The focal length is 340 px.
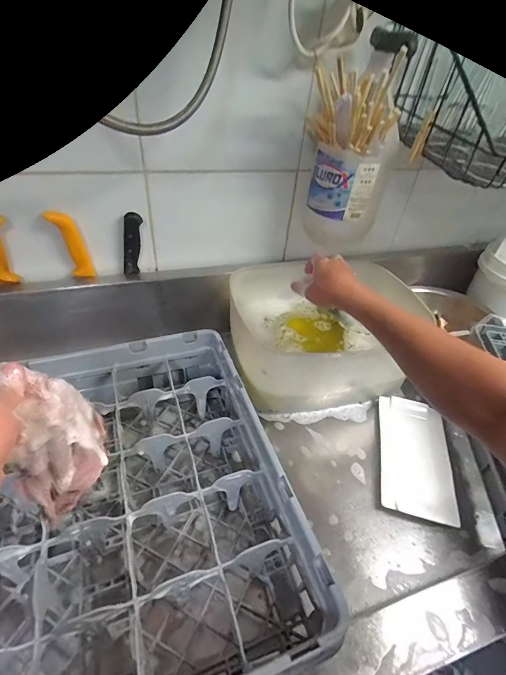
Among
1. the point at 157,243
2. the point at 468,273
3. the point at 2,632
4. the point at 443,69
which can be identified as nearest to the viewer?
the point at 2,632

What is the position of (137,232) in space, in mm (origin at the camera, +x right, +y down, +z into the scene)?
(-227, -207, 673)

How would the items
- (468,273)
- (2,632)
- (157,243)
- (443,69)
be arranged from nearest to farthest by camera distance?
(2,632), (443,69), (157,243), (468,273)

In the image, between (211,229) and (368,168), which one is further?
(211,229)

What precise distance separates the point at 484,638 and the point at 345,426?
1.115 feet

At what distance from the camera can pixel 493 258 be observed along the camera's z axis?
857 mm

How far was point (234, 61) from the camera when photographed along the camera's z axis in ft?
1.779

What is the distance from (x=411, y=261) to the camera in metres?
1.013

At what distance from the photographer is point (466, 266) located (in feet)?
3.148

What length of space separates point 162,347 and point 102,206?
0.299m

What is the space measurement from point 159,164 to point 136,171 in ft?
0.145

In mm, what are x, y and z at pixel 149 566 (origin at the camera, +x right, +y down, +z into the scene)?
(-150, 332, 496)

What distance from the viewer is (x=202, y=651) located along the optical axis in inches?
16.86

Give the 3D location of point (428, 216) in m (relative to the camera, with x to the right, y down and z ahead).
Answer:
(0.462, -0.317, 0.899)

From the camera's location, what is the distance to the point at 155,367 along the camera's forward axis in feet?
2.173

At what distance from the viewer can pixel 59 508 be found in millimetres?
367

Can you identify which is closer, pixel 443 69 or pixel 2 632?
pixel 2 632

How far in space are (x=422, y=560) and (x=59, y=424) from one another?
0.543 metres

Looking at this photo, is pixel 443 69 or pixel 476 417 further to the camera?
pixel 443 69

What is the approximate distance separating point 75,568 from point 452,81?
2.876ft

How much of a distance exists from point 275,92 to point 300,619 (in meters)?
0.814

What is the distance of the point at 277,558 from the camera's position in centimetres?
47.6

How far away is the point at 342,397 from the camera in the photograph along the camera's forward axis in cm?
69.9
